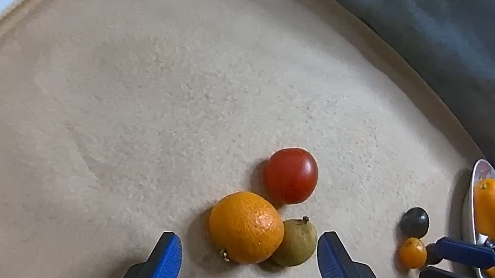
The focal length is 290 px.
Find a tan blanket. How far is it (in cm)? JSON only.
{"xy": [116, 95], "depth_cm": 14.6}
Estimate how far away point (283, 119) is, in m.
0.194
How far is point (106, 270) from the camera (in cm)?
11.8
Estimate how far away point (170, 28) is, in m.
0.175
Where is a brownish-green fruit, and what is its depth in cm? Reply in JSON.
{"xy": [294, 242], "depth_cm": 14.9}
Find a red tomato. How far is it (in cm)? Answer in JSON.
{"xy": [292, 176], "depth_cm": 15.9}
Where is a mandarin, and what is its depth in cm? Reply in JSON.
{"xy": [246, 228], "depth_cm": 12.8}
